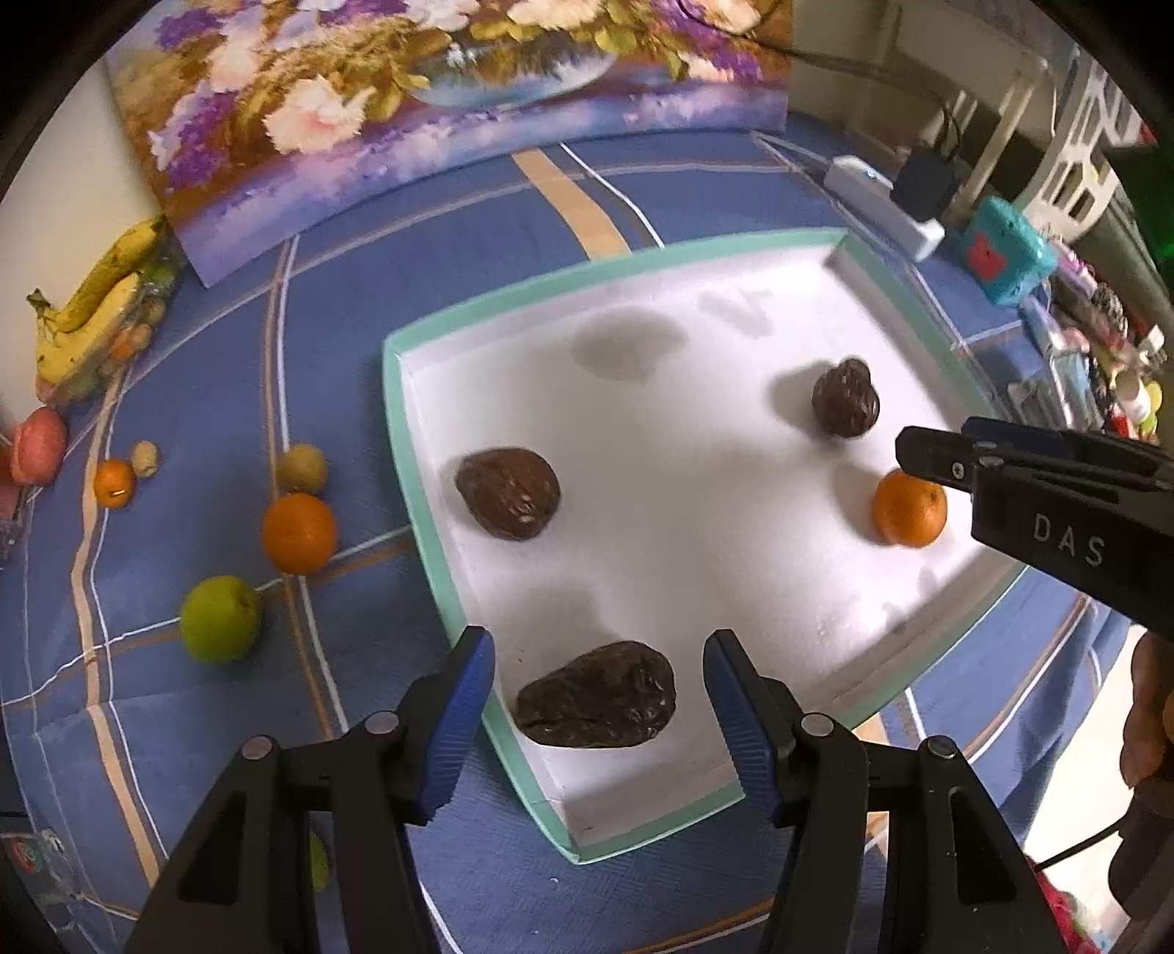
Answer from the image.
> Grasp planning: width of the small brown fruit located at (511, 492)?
3.4 centimetres
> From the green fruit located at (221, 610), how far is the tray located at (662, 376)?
23.0 centimetres
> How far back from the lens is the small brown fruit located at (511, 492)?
15.9 centimetres
